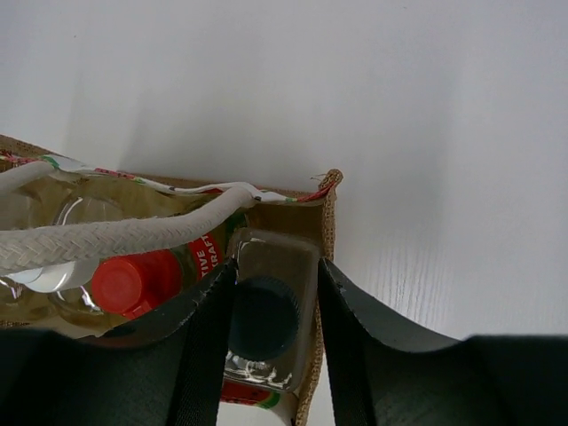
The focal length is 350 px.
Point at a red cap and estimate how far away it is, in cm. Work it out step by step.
Pixel: (130, 284)
Opposite edges: (93, 292), (181, 279)
Size in the image = sqrt((181 - 93)**2 + (292 - 279)**2) = 89 px
True size ~ 3.3 cm
Depth = focal length * true size / size in the image = 350 * 3.3 / 89 = 13.0 cm
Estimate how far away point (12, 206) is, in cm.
18.0
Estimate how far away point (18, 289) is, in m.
0.187
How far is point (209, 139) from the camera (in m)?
0.335
